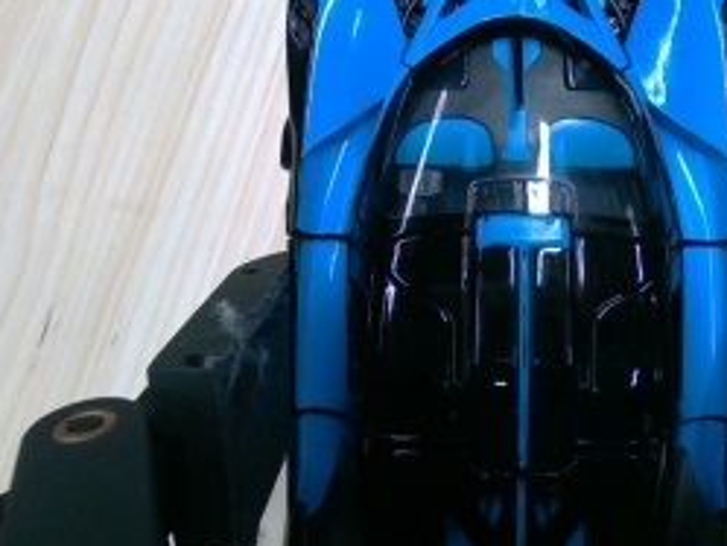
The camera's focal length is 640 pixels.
**Question:** Find the real distance, not the image one, between the blue car near x=518, y=194 and the point at x=191, y=480. Round it.
**Answer:** They're about 5 cm apart.

**Question:** Find the real distance, not the image one, between the point at x=702, y=202 and the point at x=389, y=451. Round it.
**Answer:** They're about 5 cm apart.

**Question:** Find the real distance, not the image one, between the point at x=337, y=51 and the point at x=127, y=521. Round it.
**Answer:** They're about 6 cm apart.

**Question:** Find the real distance, not the image one, between the point at x=468, y=404 and the point at x=4, y=302. Round it.
**Answer:** They're about 20 cm apart.

